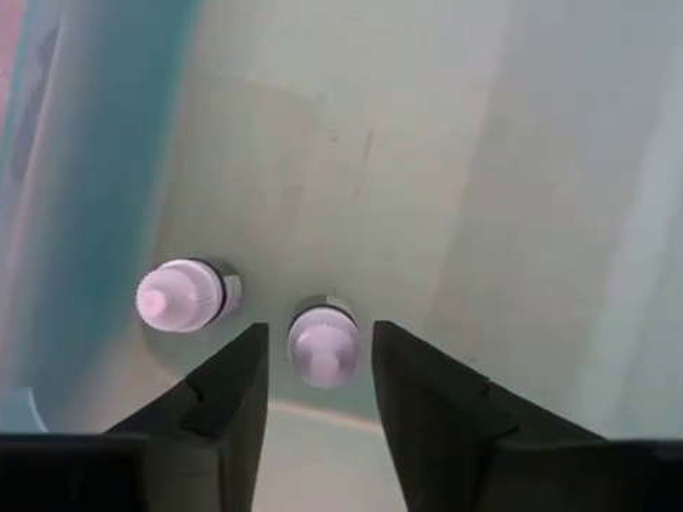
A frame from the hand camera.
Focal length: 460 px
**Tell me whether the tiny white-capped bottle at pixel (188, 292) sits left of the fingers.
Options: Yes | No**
Yes

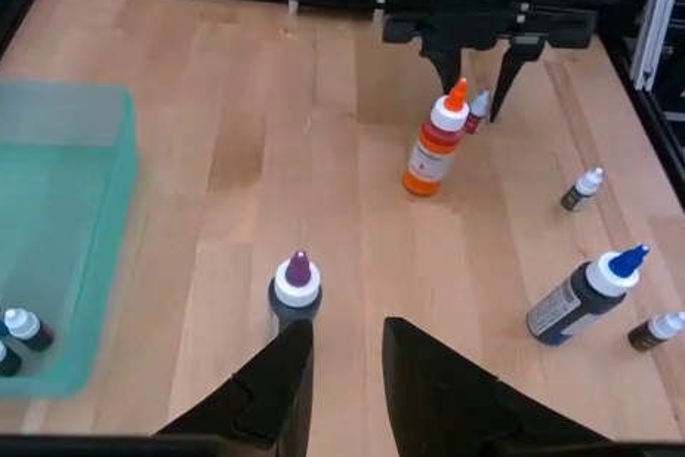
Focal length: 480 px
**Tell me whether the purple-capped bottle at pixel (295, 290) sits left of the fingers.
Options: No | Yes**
Yes

